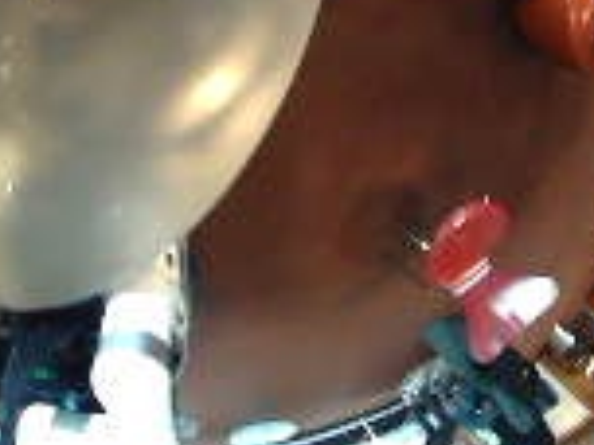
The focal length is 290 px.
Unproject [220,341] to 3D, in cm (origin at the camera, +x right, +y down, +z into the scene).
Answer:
(-41.9, 65.1, 156.9)

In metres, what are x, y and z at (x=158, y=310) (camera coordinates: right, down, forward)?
(-0.193, 0.126, 0.395)

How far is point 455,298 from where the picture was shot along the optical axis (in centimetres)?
214.3

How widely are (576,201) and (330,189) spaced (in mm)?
2922

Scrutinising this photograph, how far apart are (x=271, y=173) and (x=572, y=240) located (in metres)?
3.810

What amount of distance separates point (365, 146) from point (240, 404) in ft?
6.405

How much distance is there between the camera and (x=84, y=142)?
26.3 centimetres

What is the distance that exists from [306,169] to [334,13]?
0.615 metres

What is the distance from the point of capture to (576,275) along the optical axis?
3503 millimetres

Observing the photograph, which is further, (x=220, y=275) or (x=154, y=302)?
(x=220, y=275)

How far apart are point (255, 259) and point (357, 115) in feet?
2.535

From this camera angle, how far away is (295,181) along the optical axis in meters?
1.189

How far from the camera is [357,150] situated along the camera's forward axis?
46.94 inches

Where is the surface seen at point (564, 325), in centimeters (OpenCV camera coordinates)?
(578.9, 266.3, 483.5)

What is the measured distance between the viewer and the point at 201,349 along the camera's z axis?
1561mm

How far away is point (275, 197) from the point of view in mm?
1202

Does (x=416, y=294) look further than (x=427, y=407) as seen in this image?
No

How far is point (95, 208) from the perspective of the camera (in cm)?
30.3

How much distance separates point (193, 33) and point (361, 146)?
3.393 feet

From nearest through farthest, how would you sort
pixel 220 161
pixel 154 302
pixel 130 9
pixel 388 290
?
pixel 130 9 < pixel 220 161 < pixel 154 302 < pixel 388 290

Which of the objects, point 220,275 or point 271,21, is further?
point 220,275

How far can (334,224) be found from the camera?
136.2cm

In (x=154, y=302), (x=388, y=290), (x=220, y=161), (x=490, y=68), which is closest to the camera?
(x=220, y=161)
